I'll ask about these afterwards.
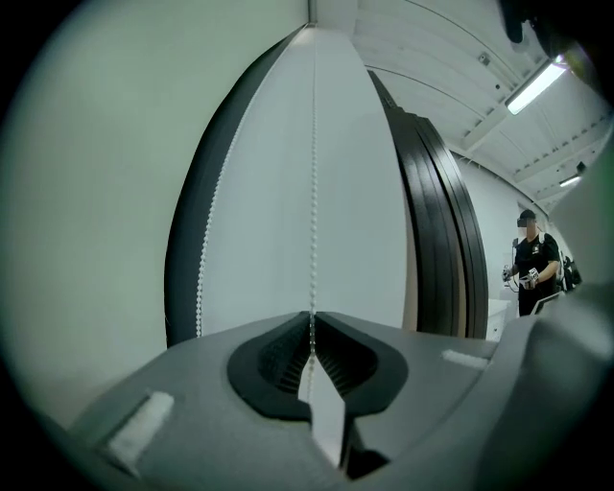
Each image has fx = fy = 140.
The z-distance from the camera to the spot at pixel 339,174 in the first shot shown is 18.3 centimetres.
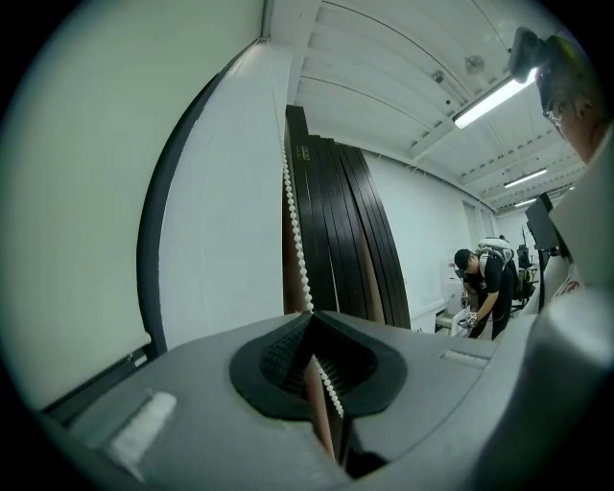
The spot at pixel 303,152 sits 36.6 centimetres from the camera.
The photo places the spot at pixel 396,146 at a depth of 167.5 centimetres.
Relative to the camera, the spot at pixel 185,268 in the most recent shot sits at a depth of 22.4 centimetres.
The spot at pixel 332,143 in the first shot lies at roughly 18.9 centimetres from the camera.
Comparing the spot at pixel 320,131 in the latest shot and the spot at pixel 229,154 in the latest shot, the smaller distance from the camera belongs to the spot at pixel 229,154 in the latest shot.
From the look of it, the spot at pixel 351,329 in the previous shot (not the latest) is 7.5 centimetres from the camera.
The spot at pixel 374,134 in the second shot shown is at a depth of 155.3 centimetres.
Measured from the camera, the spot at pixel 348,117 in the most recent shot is 134.1 centimetres away.
